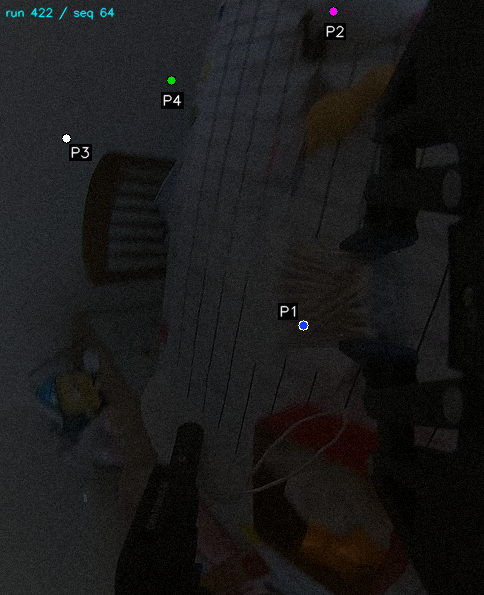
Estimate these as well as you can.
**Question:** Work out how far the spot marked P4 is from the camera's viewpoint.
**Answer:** It's 110.3 cm away.

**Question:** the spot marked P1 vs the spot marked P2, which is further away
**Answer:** The spot marked P2 is the farther one.

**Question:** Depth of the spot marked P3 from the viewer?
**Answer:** Its depth is about 99.0 cm.

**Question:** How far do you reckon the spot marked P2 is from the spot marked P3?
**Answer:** Approximately 102.8 cm.

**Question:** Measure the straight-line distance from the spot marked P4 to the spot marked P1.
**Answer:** Around 125.2 cm, point to point.

